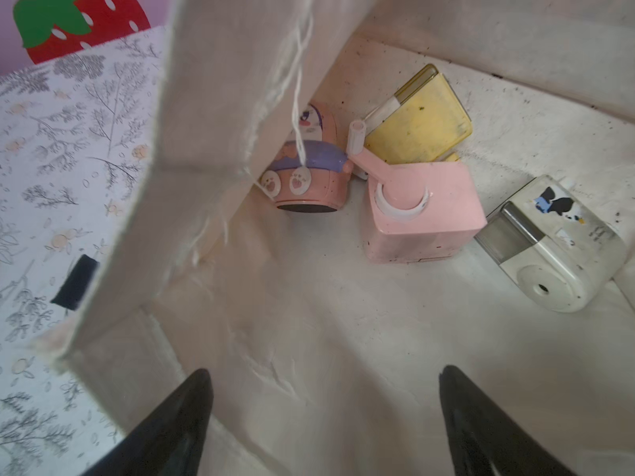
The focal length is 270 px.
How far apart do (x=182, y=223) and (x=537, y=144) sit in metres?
0.296

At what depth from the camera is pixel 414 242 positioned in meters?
0.195

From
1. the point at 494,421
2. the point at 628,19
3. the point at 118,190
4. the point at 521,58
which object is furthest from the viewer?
the point at 118,190

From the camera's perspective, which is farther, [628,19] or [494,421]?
[628,19]

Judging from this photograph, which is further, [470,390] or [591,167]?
[591,167]

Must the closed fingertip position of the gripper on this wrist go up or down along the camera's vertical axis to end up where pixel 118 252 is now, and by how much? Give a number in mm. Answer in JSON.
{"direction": "up", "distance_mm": 46}

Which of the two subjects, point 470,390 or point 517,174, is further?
point 517,174

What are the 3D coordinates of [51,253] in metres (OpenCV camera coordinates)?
(-0.228, 0.012, 0.235)

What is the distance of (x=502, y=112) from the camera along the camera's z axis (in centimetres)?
23.3

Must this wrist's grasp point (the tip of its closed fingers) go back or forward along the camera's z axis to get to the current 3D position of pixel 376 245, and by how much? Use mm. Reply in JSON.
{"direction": "forward", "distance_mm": 111}

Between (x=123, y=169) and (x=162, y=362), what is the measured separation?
0.794ft

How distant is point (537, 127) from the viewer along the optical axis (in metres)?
0.230

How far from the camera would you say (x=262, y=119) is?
0.242 feet

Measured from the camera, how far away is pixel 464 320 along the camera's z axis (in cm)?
21.5

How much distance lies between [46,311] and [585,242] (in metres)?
0.411

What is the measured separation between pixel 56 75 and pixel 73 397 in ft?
1.191

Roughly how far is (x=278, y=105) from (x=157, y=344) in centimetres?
9.7

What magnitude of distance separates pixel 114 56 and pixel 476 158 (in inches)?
18.27

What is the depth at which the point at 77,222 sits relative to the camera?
24.8cm

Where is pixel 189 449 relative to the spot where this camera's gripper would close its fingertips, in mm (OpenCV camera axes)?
(-43, 12, -12)

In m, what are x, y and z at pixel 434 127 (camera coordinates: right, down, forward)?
(0.095, -0.084, 0.213)

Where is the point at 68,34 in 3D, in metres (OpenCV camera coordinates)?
(-0.363, -0.278, 0.394)

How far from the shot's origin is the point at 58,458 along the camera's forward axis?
0.571ft

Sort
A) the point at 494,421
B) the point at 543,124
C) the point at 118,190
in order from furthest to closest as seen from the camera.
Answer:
the point at 118,190 > the point at 543,124 > the point at 494,421

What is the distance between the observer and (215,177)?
74 millimetres

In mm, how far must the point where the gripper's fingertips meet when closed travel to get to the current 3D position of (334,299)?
118

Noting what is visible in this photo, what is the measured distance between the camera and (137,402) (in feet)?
0.333
